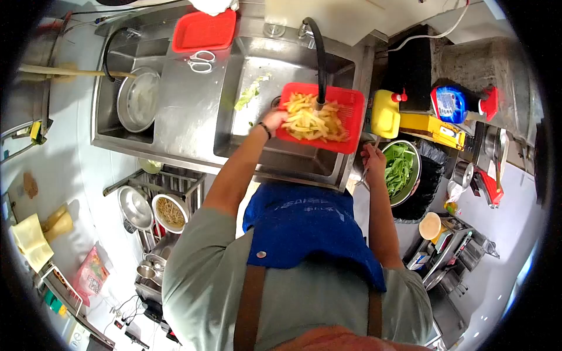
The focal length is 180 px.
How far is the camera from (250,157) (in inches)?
19.68

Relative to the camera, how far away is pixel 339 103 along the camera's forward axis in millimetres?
536

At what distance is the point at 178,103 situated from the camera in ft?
2.054

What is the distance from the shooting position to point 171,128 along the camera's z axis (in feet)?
2.131

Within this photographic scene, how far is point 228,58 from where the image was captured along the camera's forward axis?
1.925 ft

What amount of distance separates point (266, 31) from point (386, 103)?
552mm

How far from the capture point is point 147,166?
3.948 feet

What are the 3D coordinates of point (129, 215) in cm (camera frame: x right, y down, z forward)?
(-112.3, 40.0, 102.0)

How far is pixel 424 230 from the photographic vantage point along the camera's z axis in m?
1.429

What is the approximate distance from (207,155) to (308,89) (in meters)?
0.458

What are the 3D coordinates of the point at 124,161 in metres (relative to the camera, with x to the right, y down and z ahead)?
(-1.107, -0.019, 0.989)

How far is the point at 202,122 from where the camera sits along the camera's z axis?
651 millimetres

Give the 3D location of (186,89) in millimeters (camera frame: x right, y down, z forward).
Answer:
(-348, -298, 613)

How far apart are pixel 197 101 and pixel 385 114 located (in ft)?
2.445

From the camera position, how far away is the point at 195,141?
66.8cm

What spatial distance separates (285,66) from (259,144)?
0.551 meters
